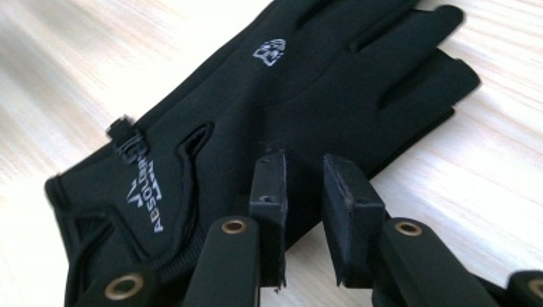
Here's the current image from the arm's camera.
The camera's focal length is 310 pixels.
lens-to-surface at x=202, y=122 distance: 127 millimetres.
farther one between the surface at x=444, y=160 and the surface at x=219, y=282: The surface at x=444, y=160.
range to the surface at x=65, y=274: 148 millimetres.
